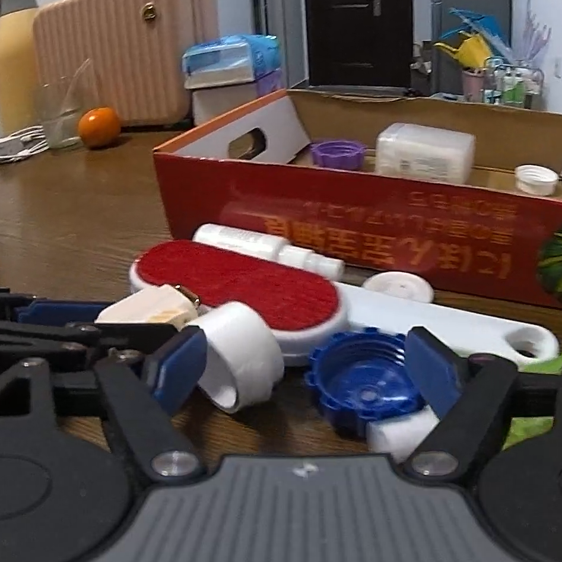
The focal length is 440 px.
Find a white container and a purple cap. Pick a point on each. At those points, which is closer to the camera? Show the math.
White container: at (425, 152), depth ≈ 38.6 cm
Purple cap: at (337, 152), depth ≈ 44.4 cm
Compare the depths: 38.6 < 44.4
Closer: white container
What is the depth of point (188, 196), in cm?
30.1
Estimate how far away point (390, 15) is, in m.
4.28
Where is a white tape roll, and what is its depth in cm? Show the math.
Position in the image: (241, 363)
Opposite edges: (216, 308), (253, 405)
Span in the image = √((253 − 216)² + (405 − 308)²) = 104 px
Actual span ≈ 4.3 cm
Depth = focal length × actual span ÷ span in the image = 440 × 4.3 ÷ 104 = 18.2 cm
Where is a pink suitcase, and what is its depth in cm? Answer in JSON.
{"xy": [128, 51], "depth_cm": 57.3}
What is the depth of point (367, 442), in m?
0.16
